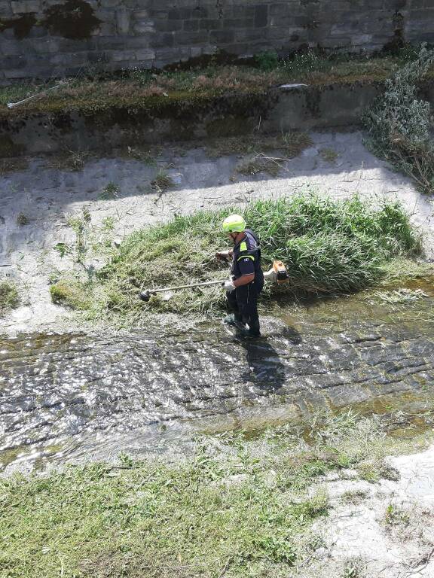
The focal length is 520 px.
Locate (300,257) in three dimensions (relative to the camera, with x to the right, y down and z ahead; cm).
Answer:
(105, -40, 662)

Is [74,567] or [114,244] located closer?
[74,567]

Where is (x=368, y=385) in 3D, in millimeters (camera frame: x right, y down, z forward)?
(1618, 1032, 5582)

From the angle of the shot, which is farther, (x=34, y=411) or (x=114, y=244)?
(x=114, y=244)

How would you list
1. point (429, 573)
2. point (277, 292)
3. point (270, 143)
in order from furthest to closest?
1. point (270, 143)
2. point (277, 292)
3. point (429, 573)

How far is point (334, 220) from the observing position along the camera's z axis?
7.12 meters

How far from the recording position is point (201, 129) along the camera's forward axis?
856cm

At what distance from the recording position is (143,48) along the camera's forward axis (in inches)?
339

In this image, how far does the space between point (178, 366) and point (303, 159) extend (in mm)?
4433

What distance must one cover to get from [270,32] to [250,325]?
18.8 ft

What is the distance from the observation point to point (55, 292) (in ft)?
20.4

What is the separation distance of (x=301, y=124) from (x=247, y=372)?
504 cm

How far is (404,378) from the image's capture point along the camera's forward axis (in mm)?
5668

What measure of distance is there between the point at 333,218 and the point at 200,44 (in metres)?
4.04

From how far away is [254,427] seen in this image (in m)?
5.08

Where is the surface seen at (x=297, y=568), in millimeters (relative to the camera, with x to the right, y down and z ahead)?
(589, 2034, 3807)

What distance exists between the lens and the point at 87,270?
6590 mm

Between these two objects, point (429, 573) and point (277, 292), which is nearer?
point (429, 573)

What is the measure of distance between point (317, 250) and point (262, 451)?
2.89m

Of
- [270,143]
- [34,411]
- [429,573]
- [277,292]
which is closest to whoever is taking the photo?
[429,573]

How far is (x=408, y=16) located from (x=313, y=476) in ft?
28.1

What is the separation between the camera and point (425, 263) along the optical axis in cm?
722

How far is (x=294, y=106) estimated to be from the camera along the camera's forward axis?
8.72 meters
